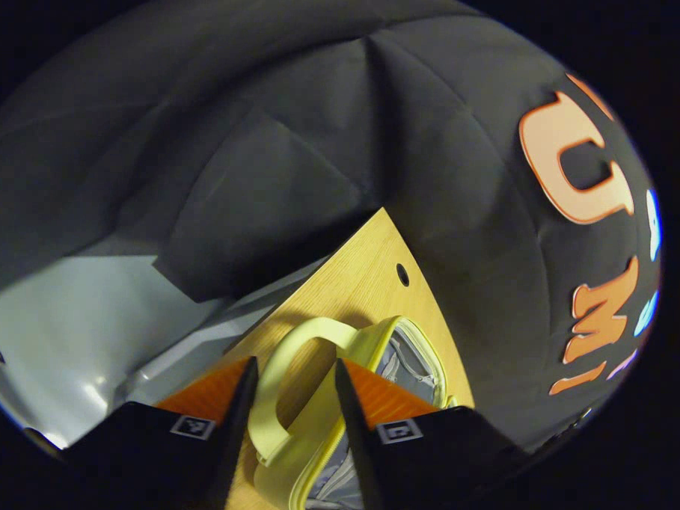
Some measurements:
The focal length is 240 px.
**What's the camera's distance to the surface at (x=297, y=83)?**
Roughly 15.7 inches.

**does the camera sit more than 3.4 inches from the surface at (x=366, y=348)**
yep

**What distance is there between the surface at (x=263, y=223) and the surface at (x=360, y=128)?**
My estimate is 16.6 inches.

